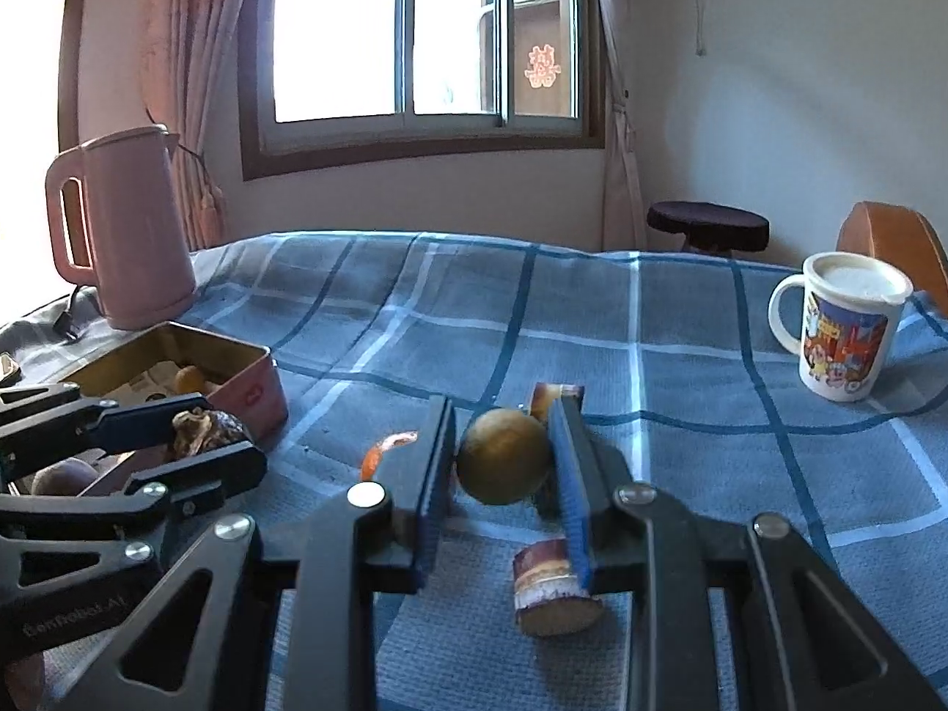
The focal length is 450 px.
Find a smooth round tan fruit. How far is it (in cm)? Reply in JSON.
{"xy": [504, 457], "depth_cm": 10.7}
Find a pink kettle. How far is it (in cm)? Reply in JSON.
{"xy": [138, 255], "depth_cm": 39.4}
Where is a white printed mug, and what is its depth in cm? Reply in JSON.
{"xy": [855, 295], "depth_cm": 23.9}
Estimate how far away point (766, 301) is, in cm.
36.7
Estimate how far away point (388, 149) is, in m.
1.424
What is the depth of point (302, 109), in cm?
126.0
